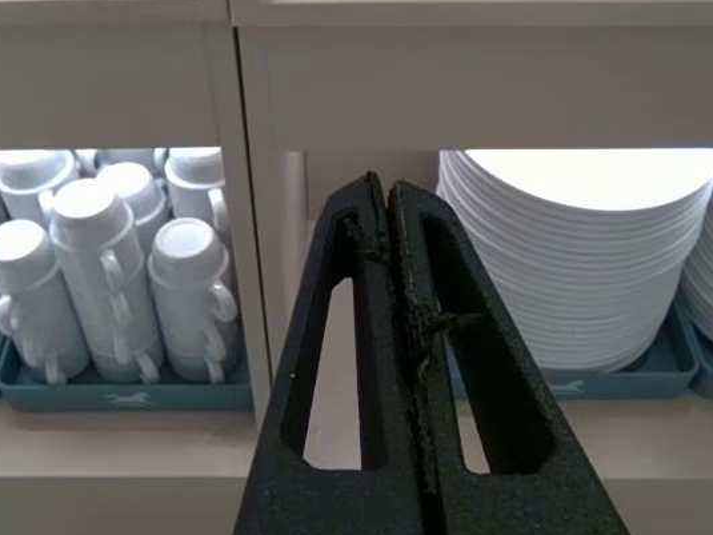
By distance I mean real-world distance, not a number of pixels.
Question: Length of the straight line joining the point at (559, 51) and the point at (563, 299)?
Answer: My estimate is 36.1 cm.

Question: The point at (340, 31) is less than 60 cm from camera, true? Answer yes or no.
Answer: Yes

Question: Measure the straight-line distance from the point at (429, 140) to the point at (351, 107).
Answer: Looks like 5.2 cm.

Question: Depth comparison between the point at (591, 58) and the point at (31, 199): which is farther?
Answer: The point at (31, 199) lies farther out.

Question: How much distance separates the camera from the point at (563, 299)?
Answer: Close to 79.2 cm.

